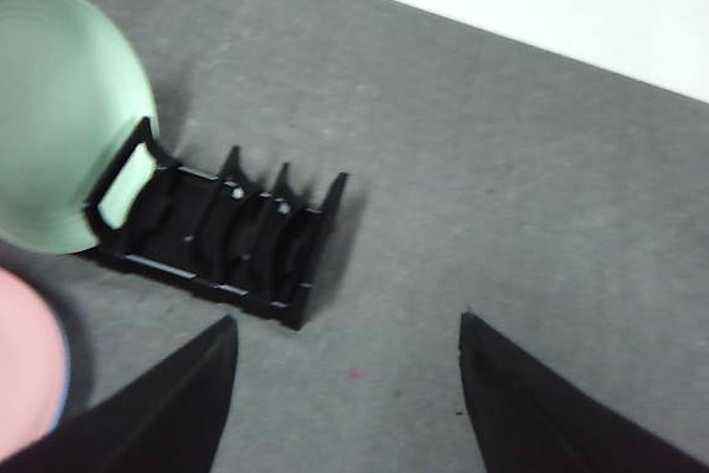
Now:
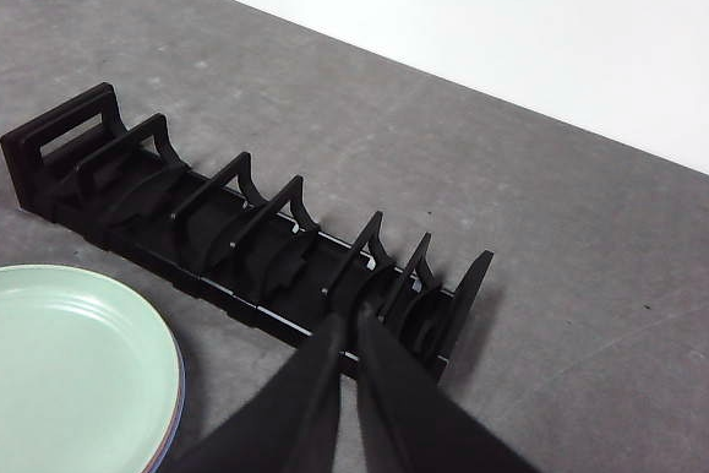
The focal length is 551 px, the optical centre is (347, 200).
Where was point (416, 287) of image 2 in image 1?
[284, 208]
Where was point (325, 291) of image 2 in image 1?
[189, 238]
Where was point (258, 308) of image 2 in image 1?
[128, 257]
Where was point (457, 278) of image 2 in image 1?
[322, 192]
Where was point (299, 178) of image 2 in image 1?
[146, 119]
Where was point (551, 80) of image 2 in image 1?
out of view
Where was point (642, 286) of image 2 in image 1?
[486, 171]
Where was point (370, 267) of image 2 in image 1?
[236, 197]
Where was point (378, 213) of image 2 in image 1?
[235, 148]
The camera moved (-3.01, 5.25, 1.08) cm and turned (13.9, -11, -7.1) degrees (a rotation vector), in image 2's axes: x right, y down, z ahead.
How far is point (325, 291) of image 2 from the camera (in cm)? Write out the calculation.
Match in image 1: (189, 238)
Lens distortion: small
With the camera's turn undone = (189, 238) rotated by (-13.9, 11, 7.1) degrees = (283, 359)
Disparity in y = 359 - 291 = 68 px
Pixels from centre = 359 - 200 = 159 px
Depth = (focal length * move down - pixels from centre * move ahead) / disparity = (551 * 5.25 - 159 * 1.08) / 68 = (2892.75 - 171.72) / 68 = 2721.03 / 68 = 40.0 cm
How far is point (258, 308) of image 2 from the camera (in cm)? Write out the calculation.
Match in image 1: (128, 257)
Lens distortion: small
With the camera's turn undone = (128, 257) rotated by (-13.9, 11, 7.1) degrees = (222, 369)
Disparity in y = 369 - 308 = 61 px
Pixels from centre = 369 - 200 = 169 px
Depth = (focal length * move down - pixels from centre * move ahead) / disparity = (551 * 5.25 - 169 * 1.08) / 61 = (2892.75 - 182.52) / 61 = 2710.23 / 61 = 44.4 cm
